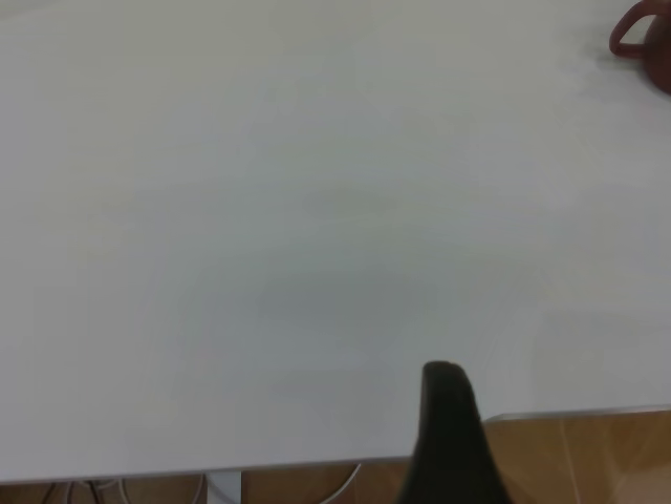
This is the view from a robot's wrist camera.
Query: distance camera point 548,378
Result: Somewhere near 47.6 cm.
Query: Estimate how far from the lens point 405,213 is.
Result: I'd estimate 53.7 cm.
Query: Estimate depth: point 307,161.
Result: About 56.1 cm.
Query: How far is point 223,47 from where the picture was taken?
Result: Its depth is about 61.7 cm.
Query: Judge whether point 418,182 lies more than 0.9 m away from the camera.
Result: No
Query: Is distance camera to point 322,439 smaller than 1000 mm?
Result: Yes
